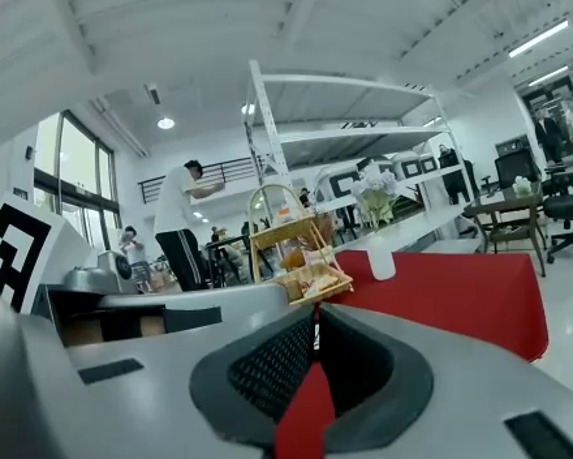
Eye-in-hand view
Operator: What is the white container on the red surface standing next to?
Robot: It is next to the two-tier basket stand.
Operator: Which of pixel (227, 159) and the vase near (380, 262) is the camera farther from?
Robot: Pixel (227, 159)
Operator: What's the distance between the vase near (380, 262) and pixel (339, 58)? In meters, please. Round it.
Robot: 2.6 m
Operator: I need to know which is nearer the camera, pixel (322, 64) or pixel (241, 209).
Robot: Pixel (322, 64)
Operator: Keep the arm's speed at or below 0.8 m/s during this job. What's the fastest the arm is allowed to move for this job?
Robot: 0.8 m/s
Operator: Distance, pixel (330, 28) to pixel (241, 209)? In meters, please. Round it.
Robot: 5.2 m
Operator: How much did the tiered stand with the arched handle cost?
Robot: The photo can't tell us its price.
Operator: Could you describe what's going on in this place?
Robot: This looks like a bright indoor workspace with white walls, tall windows and large metal shelving. A two-tier basket stand and white flowers are near a red surface in front of the gripper. A few people are in the background, including one in a white top and dark trousers.
